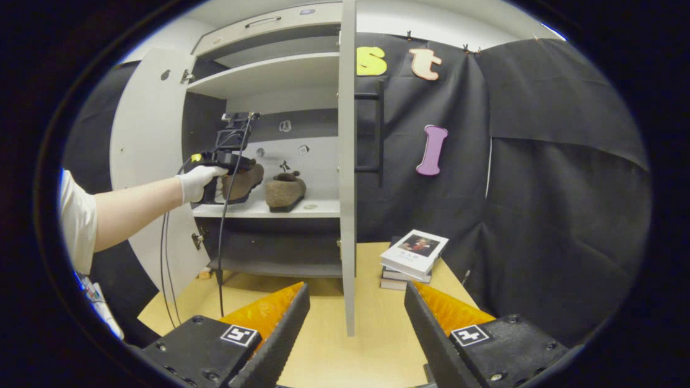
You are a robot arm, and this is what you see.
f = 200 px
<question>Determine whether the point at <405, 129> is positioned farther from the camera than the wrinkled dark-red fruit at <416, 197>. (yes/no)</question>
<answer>I can't spot any wrinkled dark-red fruit.</answer>
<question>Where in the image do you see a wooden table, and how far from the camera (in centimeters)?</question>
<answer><378, 347>, 34.0 cm</answer>
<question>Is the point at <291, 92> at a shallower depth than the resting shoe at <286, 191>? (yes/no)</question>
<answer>no</answer>
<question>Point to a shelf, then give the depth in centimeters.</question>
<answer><305, 211>, 48.5 cm</answer>
